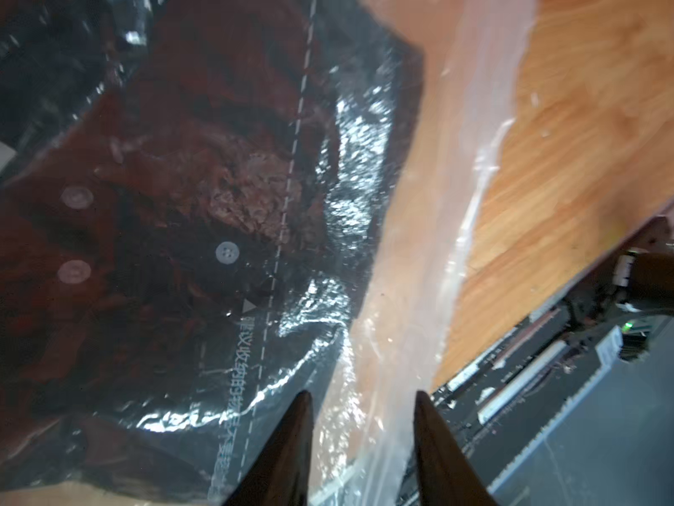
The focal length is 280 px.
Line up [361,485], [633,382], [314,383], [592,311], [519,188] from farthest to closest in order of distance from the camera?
1. [633,382]
2. [592,311]
3. [519,188]
4. [361,485]
5. [314,383]

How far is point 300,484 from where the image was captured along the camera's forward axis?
0.087 m

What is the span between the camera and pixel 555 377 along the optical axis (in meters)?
0.292

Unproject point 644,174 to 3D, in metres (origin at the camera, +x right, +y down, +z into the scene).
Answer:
(0.382, -0.091, 0.318)

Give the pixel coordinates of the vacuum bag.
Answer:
[411,262]

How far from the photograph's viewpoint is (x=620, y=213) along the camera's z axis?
0.309 m

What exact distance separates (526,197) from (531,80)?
0.345ft

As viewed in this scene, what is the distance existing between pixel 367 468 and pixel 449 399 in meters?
0.089

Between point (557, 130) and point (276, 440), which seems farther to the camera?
point (557, 130)

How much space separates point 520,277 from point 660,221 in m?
0.250

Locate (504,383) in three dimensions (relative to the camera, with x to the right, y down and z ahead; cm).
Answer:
(16.8, 12.1, 27.2)

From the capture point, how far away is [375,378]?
0.228 metres

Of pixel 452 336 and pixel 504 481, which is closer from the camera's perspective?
pixel 452 336

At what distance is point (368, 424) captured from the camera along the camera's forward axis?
23.0 centimetres

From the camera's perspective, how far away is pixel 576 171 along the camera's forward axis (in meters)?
0.282

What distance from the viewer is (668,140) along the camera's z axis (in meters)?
0.329

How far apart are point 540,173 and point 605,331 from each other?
7.83 inches

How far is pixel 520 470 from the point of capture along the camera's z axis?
285 millimetres
